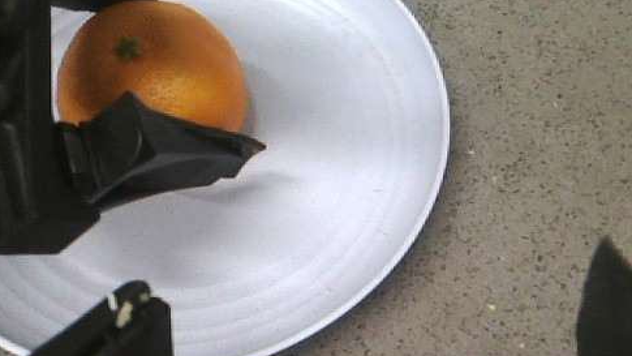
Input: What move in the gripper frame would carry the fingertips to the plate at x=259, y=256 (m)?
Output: 0.046 m left, 0.068 m down, 0.141 m forward
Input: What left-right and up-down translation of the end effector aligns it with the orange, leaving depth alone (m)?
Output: 0.080 m left, 0.019 m up
